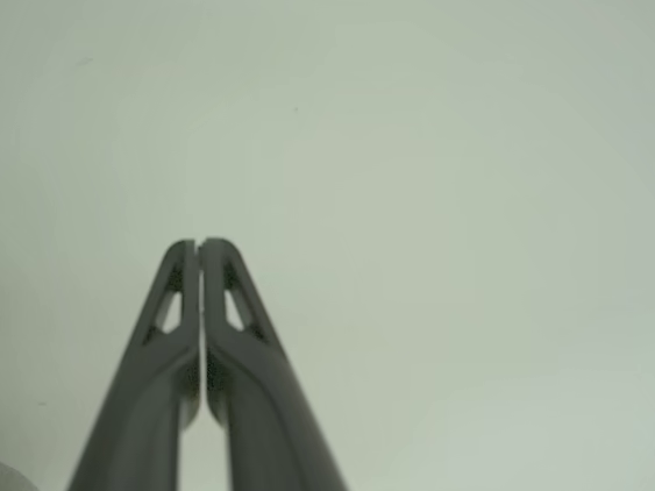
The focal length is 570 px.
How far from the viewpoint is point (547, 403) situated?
99.0 centimetres

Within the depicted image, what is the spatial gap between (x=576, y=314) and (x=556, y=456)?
320 mm

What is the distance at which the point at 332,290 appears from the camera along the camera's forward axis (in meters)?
0.80

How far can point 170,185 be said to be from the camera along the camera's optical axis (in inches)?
26.28

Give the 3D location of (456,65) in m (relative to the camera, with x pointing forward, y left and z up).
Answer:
(0.652, -0.137, 0.196)

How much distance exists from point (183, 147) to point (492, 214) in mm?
394

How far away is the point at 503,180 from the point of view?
2.443 feet

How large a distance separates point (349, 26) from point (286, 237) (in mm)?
270

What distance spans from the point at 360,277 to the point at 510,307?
218 mm

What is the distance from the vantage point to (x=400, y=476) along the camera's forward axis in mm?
1053

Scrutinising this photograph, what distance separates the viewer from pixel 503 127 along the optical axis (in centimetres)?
70.4

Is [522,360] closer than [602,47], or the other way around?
[602,47]

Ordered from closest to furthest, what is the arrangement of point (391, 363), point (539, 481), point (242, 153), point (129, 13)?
point (129, 13) < point (242, 153) < point (391, 363) < point (539, 481)

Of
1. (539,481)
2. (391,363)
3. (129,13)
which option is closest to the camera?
(129,13)

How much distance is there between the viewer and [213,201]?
69.2 centimetres

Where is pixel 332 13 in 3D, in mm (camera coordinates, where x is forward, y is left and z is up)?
(593, -6, 242)

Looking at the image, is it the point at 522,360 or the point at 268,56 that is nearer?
the point at 268,56

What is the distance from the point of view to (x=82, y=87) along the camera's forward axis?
58.0 centimetres

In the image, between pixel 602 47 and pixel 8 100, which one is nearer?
pixel 8 100

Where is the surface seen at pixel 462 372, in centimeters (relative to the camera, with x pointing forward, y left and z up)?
(92.7, -19.4, -18.9)

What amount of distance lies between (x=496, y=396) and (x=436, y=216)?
35.9 cm

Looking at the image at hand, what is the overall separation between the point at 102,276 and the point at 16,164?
0.626ft

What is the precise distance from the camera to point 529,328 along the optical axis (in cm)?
89.1
